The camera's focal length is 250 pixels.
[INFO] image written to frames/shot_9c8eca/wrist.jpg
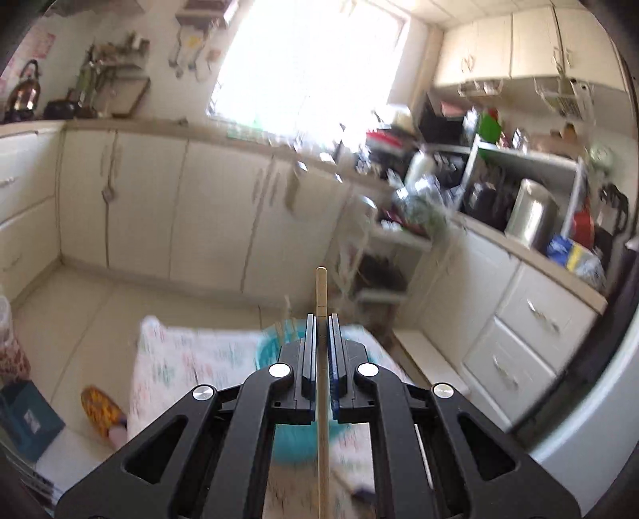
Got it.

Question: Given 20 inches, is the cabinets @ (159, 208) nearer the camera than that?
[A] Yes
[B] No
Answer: B

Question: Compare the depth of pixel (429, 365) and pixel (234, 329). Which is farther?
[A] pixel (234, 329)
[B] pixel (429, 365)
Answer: A

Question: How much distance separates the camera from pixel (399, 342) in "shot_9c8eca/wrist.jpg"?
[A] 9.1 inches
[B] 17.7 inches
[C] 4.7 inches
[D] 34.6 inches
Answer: D

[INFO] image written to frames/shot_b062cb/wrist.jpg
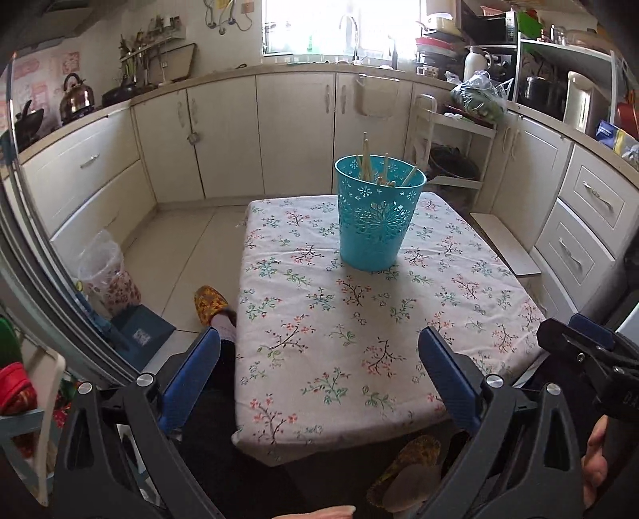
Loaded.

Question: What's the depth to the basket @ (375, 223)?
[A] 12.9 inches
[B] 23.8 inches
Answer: A

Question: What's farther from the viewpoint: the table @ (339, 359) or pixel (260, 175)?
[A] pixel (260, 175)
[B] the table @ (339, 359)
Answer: A

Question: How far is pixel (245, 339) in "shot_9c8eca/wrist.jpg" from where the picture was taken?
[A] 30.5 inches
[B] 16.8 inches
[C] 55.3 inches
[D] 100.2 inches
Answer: B

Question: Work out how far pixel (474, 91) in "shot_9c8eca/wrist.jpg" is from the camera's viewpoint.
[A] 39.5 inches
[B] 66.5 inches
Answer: A

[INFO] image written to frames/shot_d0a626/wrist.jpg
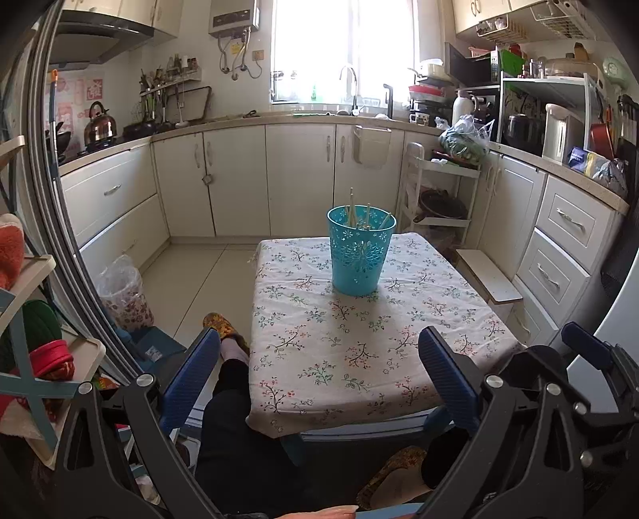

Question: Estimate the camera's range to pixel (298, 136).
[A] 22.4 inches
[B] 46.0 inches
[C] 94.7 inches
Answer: B

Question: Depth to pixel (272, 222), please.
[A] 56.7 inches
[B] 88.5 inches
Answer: A

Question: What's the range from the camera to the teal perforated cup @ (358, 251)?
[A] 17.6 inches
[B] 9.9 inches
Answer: A

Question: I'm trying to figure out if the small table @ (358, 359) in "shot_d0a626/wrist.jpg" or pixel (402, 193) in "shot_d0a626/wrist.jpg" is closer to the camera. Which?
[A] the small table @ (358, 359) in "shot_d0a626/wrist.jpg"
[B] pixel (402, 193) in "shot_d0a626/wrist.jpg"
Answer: A

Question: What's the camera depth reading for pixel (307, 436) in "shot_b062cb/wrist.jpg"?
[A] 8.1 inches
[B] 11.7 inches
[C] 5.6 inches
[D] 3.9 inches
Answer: A

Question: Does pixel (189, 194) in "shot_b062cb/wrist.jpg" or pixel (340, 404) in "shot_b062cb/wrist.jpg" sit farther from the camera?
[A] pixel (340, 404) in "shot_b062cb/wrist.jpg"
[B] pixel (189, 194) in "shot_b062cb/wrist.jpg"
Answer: B

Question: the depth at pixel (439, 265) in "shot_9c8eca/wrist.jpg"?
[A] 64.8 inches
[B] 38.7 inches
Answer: B

